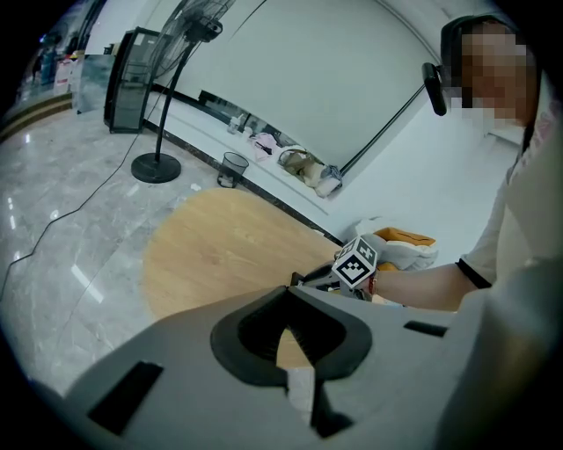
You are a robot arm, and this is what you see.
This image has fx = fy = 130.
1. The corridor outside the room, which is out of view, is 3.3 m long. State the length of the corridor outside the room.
3.3 m
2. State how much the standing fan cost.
The photo can't show what the fan cost, so I can't tell.
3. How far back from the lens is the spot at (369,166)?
102.8 centimetres
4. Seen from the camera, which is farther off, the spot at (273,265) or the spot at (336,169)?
The spot at (336,169)
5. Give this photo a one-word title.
Workspace
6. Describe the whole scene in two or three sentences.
A fisheye view shows a room with a shiny tiled floor, a round wooden surface and a standing fan near a white ledge. A person whose face is blurred is on the right, with an arm reaching toward a device that has a cube with black-and-white markers. Dark gripper parts fill the bottom of the view, and various items lie on the ledge by a large pale panel.
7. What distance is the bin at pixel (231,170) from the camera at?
105.6 centimetres
